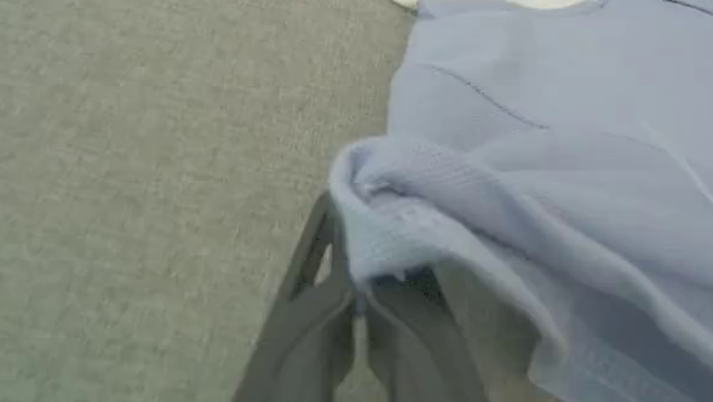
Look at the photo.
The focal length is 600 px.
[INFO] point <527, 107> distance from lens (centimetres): 20.1
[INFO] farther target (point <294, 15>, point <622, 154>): point <294, 15>
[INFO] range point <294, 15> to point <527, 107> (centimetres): 10.2
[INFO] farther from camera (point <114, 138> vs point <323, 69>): point <323, 69>
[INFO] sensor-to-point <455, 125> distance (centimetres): 18.8
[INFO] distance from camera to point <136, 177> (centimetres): 17.1
